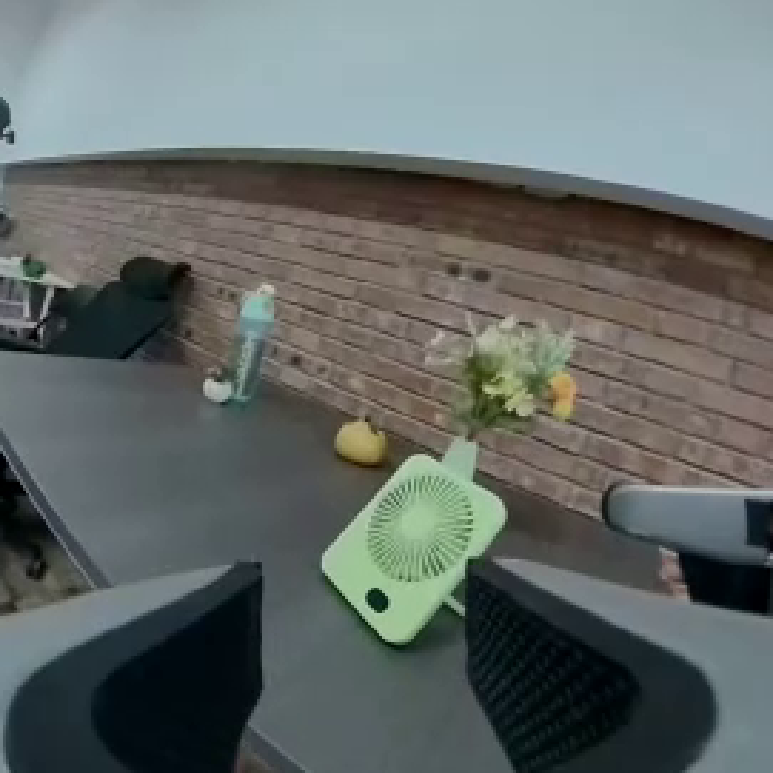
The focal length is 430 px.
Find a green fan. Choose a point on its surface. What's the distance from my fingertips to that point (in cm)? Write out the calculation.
Where the fingertips would meet: pixel (410, 549), depth ≈ 11.0 cm
Green fan: pixel (397, 560), depth ≈ 38.6 cm
Forward = object depth - fingertip depth = 38.6 - 11.0 = 27.6 cm
Right of the fingertips ≈ 0.9 cm
Down from the fingertips ≈ 14.6 cm
Total distance = √(forward² + right² + down²) = √(27.6² + 0.9² + 14.6²) = 31.2 cm
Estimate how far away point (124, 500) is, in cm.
42.3
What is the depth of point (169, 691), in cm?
6.7
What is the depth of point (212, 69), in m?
1.43
